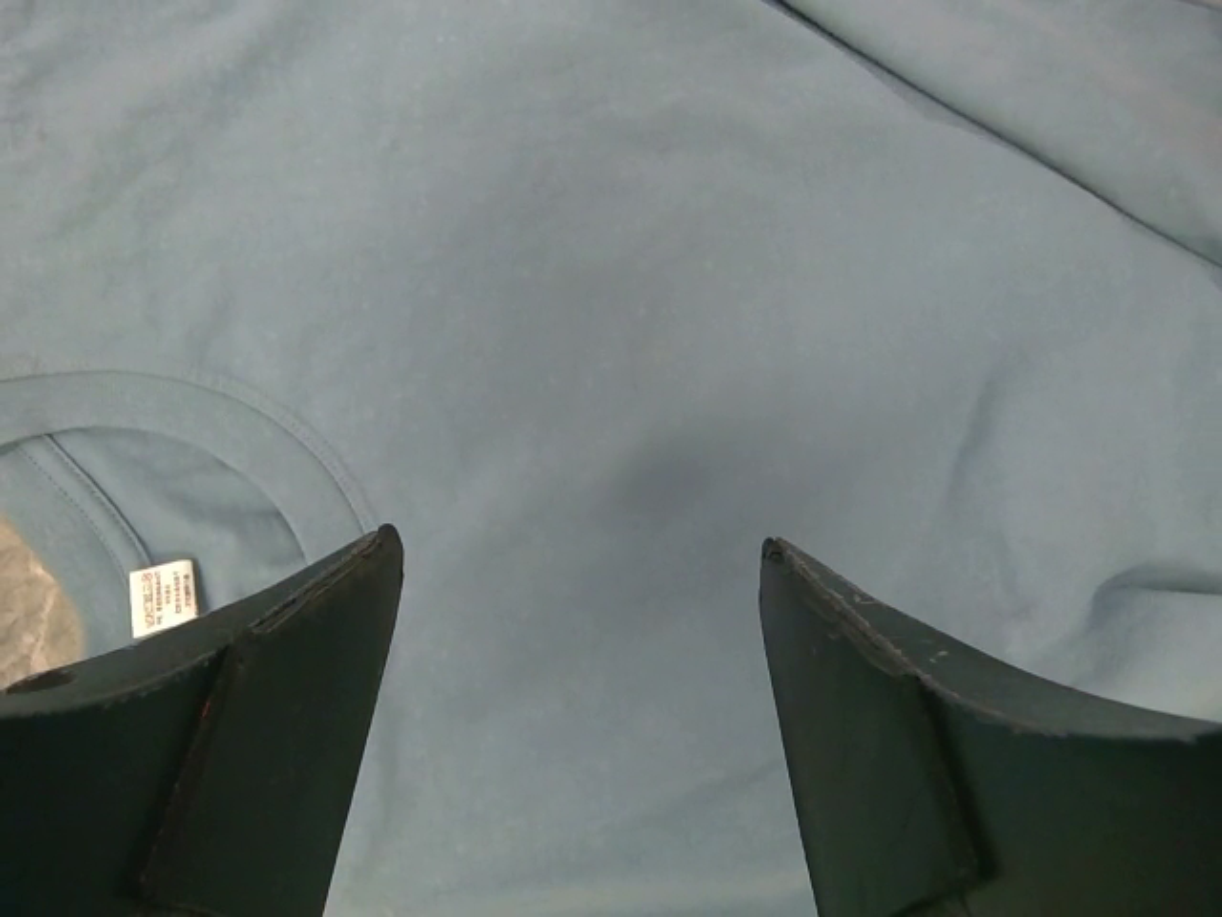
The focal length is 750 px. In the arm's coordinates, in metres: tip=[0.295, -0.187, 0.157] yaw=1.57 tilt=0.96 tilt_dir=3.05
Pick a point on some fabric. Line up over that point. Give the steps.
Fabric: at (510, 281)
Where the gripper would land: (546, 534)
Offset right in the picture ≈ -0.016 m
Offset up in the picture ≈ 0.098 m
Picture right, in the arm's axes = (cos(yaw), sin(yaw)) = (cos(1.57), sin(1.57)) = (0.001, 1.000)
Picture up, in the arm's axes = (-sin(yaw), cos(yaw)) = (-1.000, 0.001)
Move = offset right · picture right + offset up · picture up = -0.016 · (0.001, 1.000) + 0.098 · (-1.000, 0.001) = (-0.098, -0.016) m
Target = tip + move = (0.295, -0.187) + (-0.098, -0.016) = (0.197, -0.203) m
Distance to move = √((-0.098)² + (-0.016)²) = 0.099 m
Lined up already (within 0.02 m)? 0.099 ≥ 0.02, so no
